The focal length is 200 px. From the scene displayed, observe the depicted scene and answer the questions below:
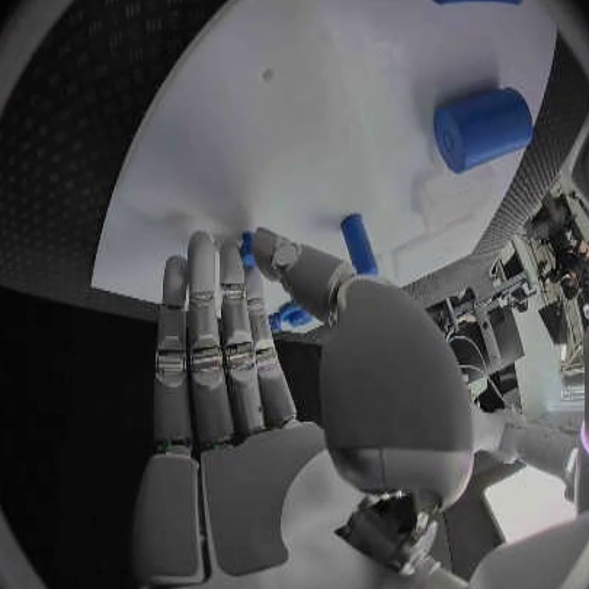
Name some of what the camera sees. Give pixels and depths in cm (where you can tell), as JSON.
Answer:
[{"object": "peg", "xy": [357, 245], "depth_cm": 12.8}, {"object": "cylinder", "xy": [480, 127]}]

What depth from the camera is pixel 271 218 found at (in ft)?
0.439

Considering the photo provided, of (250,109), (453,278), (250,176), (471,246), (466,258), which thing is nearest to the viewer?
(250,109)

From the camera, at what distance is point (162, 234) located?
11.5cm

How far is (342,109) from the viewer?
8.0 centimetres

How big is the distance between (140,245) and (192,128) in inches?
3.29

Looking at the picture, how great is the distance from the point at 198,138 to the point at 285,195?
60 millimetres

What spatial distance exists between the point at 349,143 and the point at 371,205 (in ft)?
0.182

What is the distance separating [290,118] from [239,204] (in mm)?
53

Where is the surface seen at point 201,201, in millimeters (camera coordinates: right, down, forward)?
(-56, -46, 106)

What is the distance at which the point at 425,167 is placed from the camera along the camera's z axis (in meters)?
0.114

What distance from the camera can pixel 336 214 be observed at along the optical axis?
0.470 feet

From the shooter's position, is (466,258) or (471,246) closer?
(471,246)

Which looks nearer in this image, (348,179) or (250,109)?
(250,109)

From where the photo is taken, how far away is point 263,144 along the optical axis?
0.089 m

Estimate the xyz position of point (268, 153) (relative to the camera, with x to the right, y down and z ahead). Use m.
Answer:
(-0.014, -0.060, 0.094)

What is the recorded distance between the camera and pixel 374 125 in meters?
0.088

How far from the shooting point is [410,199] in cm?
14.1
